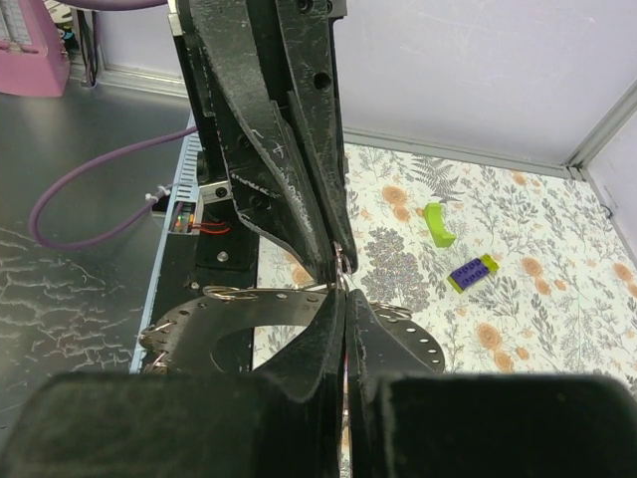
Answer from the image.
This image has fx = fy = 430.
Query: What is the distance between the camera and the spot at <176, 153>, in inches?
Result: 27.4in
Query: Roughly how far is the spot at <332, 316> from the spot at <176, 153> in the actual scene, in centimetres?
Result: 64.3cm
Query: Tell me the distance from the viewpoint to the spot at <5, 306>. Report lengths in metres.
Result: 0.502m
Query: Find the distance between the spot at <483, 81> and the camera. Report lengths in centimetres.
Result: 81.7cm
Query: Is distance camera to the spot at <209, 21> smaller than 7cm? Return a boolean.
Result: false
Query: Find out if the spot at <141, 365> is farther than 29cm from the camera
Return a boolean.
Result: true
